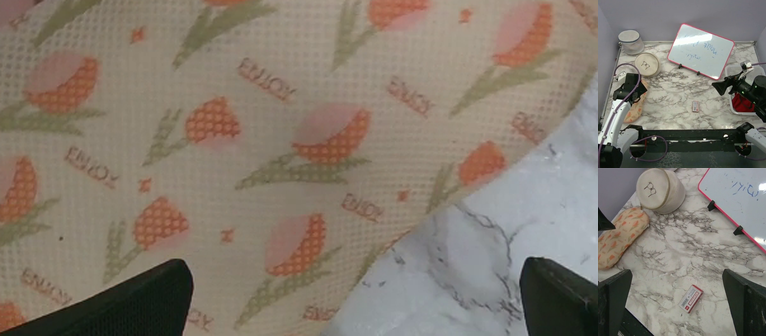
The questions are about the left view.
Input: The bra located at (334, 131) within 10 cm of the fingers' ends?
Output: Yes
